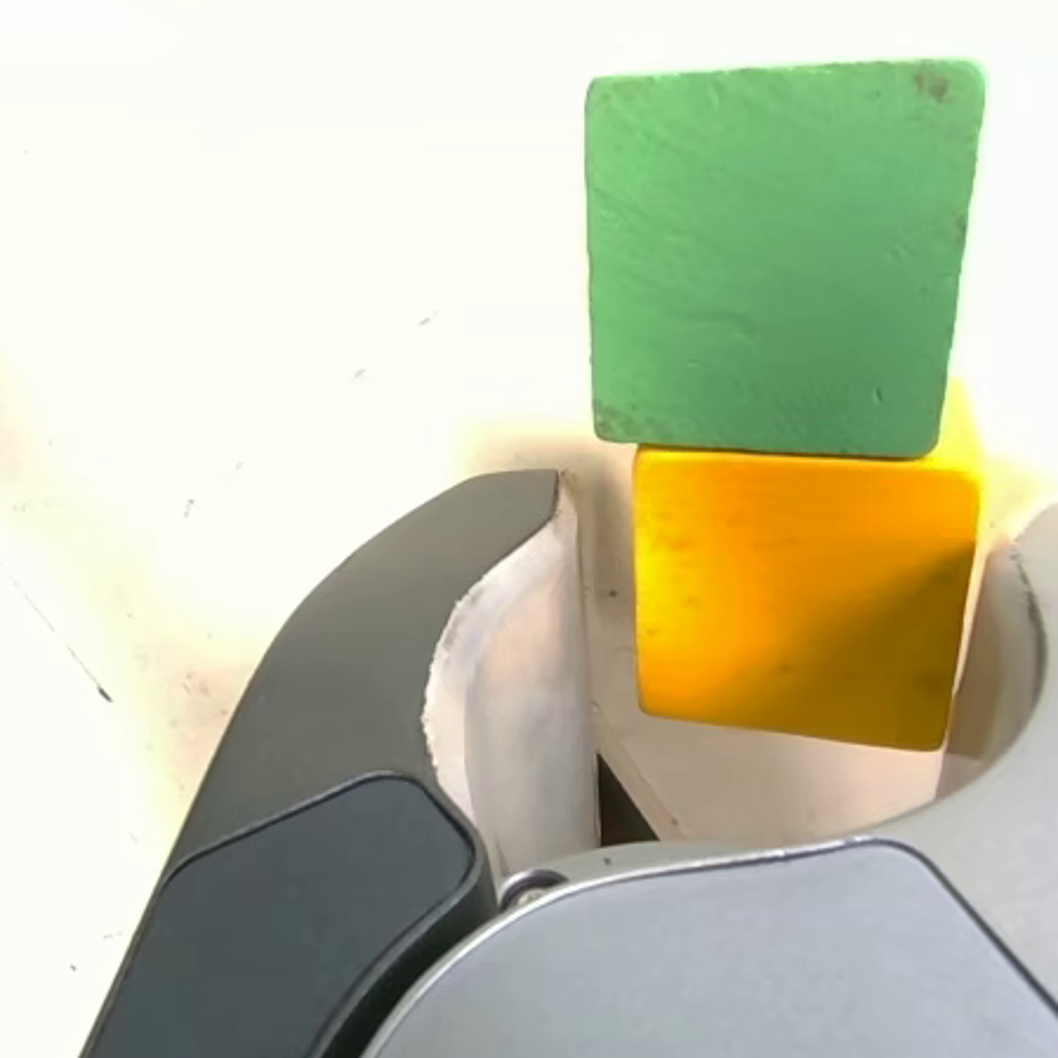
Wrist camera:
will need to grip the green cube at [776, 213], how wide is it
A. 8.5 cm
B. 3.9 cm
B
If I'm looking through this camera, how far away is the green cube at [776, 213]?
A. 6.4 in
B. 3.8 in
B
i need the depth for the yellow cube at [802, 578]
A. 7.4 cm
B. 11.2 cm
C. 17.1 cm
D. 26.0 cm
B
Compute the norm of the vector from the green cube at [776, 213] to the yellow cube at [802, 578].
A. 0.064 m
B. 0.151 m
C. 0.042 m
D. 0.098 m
C
